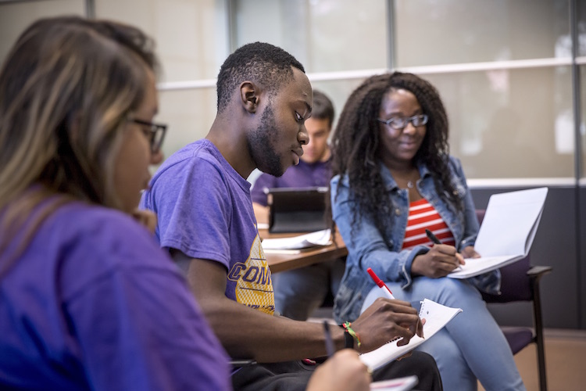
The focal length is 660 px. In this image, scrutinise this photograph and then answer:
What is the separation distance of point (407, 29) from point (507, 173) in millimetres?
1209

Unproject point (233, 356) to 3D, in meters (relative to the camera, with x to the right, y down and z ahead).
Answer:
(-0.12, 0.32, 1.30)

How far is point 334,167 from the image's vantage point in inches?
105

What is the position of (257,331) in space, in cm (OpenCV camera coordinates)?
(-7, 26, 128)

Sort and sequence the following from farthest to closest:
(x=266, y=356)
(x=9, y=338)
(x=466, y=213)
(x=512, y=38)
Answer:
1. (x=512, y=38)
2. (x=466, y=213)
3. (x=266, y=356)
4. (x=9, y=338)

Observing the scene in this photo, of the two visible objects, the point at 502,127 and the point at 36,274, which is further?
the point at 502,127

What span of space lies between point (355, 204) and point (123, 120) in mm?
1752

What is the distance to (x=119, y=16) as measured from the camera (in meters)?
5.50

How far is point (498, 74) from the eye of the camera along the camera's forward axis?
174 inches

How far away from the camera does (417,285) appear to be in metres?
2.20

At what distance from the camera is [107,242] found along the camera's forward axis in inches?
26.6

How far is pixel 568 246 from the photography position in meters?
4.17

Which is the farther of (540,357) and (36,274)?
(540,357)

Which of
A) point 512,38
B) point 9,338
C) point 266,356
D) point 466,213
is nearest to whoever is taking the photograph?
point 9,338

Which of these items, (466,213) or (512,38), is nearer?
(466,213)

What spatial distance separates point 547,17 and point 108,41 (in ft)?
13.3

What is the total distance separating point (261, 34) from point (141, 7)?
1.14 m

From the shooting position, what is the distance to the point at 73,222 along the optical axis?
696 millimetres

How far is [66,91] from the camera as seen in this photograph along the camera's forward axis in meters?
0.73

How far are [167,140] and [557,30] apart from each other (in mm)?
3004

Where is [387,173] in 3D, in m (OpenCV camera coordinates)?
(0.36, -0.08, 2.54)

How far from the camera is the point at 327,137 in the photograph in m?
3.85

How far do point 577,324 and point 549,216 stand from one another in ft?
2.30
